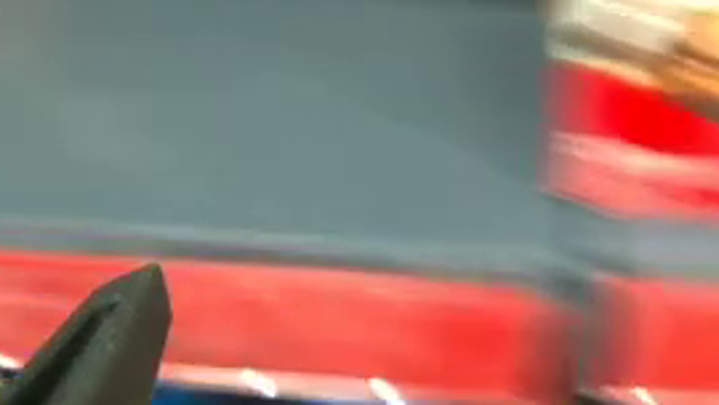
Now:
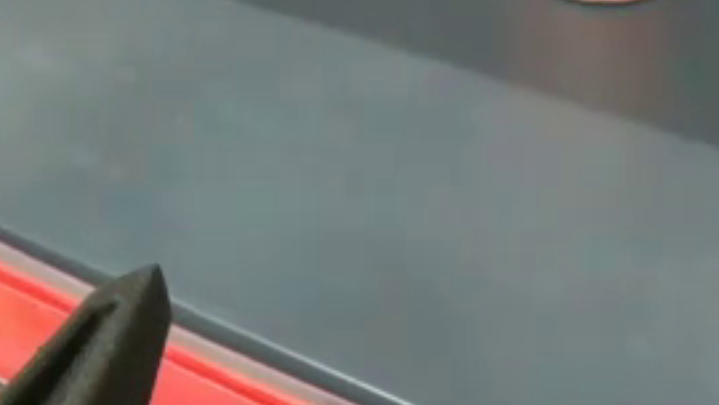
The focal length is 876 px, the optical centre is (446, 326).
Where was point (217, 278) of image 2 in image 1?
out of view
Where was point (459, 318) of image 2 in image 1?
out of view
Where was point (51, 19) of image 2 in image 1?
out of view
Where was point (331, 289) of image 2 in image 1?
out of view
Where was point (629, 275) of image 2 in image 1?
out of view
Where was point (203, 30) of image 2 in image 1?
out of view
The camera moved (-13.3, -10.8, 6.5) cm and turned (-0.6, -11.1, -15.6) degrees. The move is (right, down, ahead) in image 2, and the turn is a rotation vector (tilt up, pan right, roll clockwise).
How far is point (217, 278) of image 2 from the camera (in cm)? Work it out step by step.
In image 1: out of view, so can't triangulate
Estimated depth: about 25.8 cm
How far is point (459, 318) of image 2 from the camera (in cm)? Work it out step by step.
In image 1: out of view, so can't triangulate
Estimated depth: about 25.2 cm
